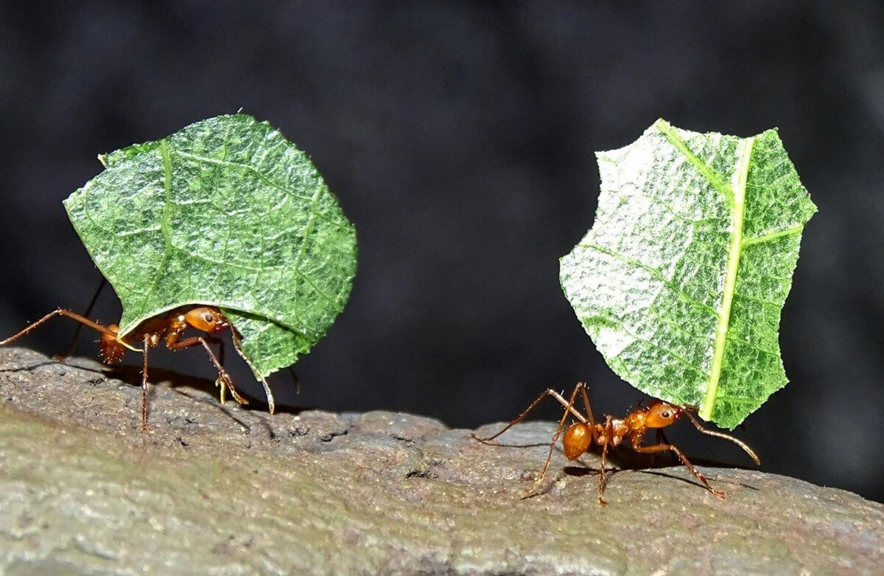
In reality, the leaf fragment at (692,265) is 2 cm wide.
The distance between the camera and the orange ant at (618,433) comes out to 10 cm.
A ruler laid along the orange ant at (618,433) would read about 2 cm.
